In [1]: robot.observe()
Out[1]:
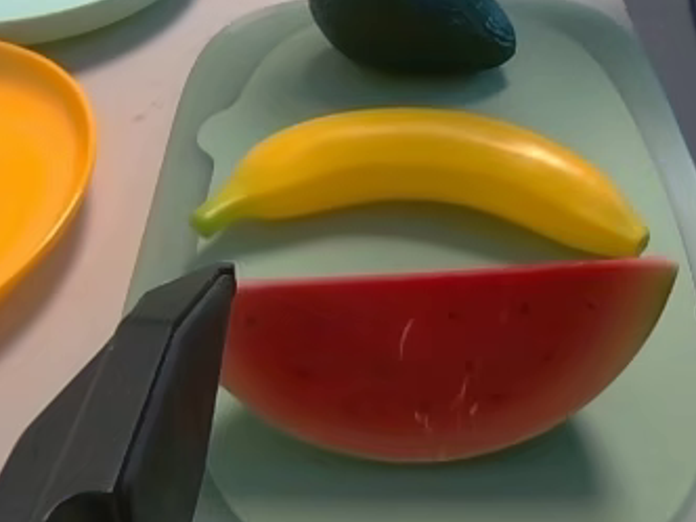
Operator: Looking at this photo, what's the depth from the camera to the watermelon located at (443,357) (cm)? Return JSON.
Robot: {"result_cm": 21.1}
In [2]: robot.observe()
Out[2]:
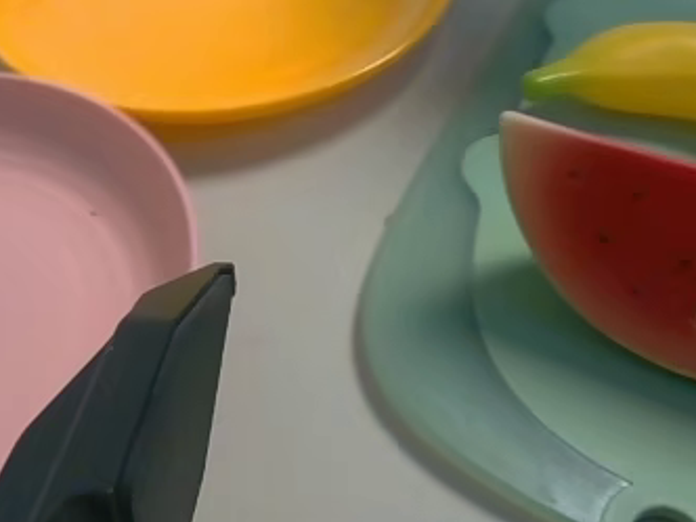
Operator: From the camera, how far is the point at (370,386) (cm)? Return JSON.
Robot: {"result_cm": 23.7}
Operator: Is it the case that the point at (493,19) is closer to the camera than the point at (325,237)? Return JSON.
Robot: {"result": false}
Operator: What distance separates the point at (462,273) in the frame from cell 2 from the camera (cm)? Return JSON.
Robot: {"result_cm": 26.0}
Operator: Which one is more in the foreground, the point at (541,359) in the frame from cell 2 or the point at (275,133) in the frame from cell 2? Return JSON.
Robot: {"result": "point at (541,359) in the frame from cell 2"}
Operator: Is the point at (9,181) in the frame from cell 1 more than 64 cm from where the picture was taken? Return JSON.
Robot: {"result": false}
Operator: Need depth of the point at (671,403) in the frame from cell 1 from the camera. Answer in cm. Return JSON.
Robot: {"result_cm": 24.8}
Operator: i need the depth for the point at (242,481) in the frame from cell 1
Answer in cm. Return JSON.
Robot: {"result_cm": 24.1}
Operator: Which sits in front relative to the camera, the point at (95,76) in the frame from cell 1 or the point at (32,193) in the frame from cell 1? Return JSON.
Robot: {"result": "point at (32,193) in the frame from cell 1"}
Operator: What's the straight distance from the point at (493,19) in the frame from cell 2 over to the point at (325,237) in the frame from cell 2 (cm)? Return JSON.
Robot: {"result_cm": 14.1}
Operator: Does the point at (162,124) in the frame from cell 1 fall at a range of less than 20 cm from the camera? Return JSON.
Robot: {"result": false}
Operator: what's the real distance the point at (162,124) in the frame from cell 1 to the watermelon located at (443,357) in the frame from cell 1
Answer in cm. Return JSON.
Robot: {"result_cm": 20.9}
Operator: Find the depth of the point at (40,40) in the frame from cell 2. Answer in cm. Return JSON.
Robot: {"result_cm": 34.0}
